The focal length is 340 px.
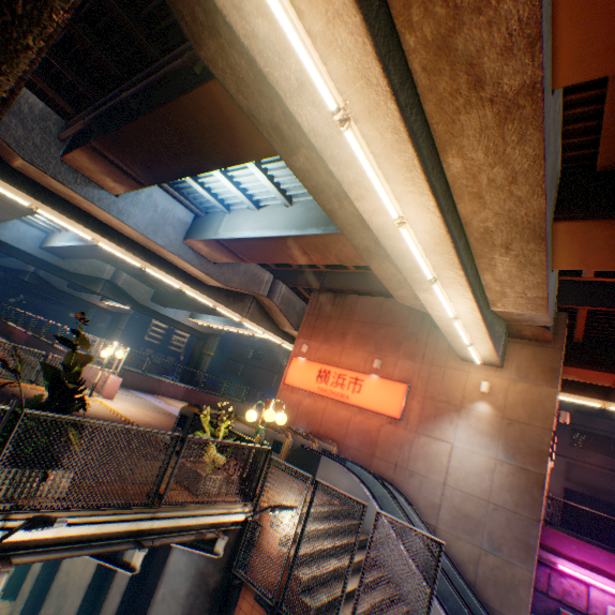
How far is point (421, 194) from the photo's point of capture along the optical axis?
19.0 feet

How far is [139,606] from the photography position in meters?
8.06

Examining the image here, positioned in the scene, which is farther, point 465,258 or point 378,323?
point 378,323

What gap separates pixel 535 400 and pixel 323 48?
13654 mm

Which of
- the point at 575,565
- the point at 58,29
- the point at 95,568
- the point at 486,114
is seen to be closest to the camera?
the point at 58,29

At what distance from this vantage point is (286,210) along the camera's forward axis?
12716mm

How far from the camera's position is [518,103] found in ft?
14.9

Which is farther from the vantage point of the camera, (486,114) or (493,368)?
(493,368)

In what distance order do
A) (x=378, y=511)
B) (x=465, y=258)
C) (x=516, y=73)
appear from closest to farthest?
(x=516, y=73), (x=378, y=511), (x=465, y=258)

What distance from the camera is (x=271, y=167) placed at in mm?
11452

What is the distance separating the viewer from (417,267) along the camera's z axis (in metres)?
8.20

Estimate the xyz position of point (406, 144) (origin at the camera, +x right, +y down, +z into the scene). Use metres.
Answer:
(1.39, -2.31, 4.91)

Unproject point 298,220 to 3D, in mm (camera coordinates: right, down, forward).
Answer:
(-337, -3089, 12140)

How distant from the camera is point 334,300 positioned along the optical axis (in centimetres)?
1959

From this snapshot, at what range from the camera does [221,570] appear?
7173mm

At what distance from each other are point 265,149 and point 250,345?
164ft

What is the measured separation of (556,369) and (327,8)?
45.9ft

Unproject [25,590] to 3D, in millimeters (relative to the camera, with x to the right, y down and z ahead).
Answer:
(-8461, 8484, 9969)

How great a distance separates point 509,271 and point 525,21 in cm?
565

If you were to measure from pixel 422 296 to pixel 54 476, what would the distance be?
8806 mm

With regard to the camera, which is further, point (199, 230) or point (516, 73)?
point (199, 230)

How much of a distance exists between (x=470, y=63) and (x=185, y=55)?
5814mm

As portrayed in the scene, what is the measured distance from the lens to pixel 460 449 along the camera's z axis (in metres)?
13.4
